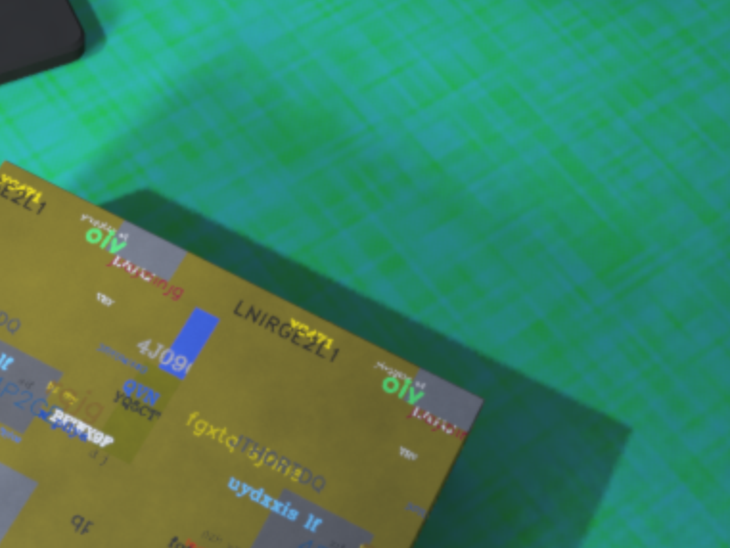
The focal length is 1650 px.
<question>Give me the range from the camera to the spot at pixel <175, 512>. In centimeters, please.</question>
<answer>55.1 centimetres</answer>
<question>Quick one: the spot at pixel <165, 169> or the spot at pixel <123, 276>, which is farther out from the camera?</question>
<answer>the spot at pixel <165, 169></answer>
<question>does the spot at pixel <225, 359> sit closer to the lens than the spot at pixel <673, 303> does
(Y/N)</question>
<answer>Y</answer>
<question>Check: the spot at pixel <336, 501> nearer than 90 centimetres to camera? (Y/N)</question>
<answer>Y</answer>
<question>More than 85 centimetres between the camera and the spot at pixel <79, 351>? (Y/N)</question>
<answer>N</answer>
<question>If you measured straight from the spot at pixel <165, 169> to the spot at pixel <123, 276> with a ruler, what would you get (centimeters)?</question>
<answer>10.3 centimetres</answer>
